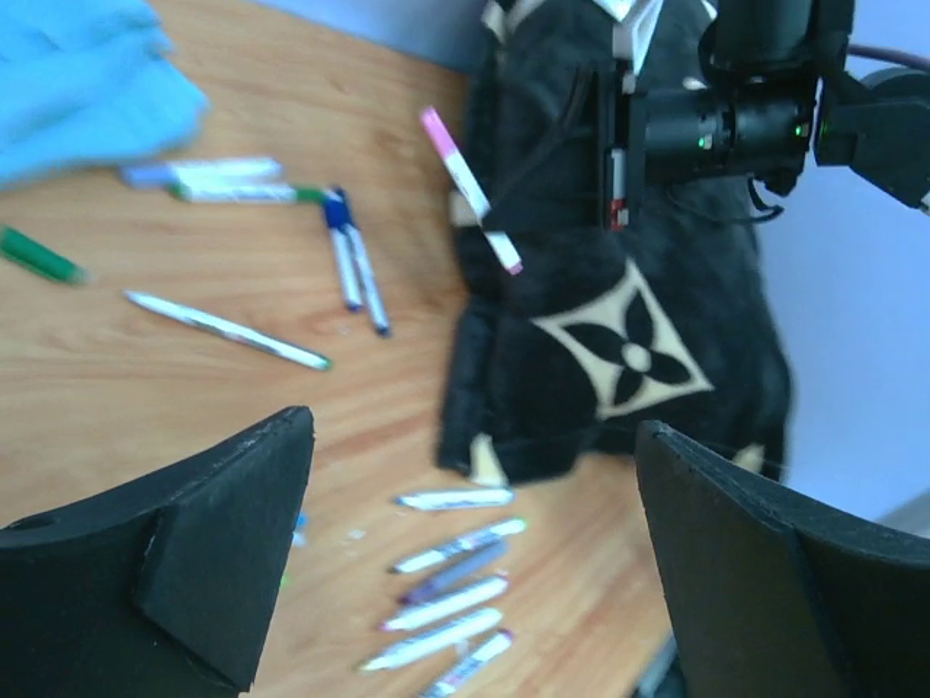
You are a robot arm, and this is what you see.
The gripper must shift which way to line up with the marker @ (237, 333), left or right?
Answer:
left
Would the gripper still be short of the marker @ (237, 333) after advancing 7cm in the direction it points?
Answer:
yes
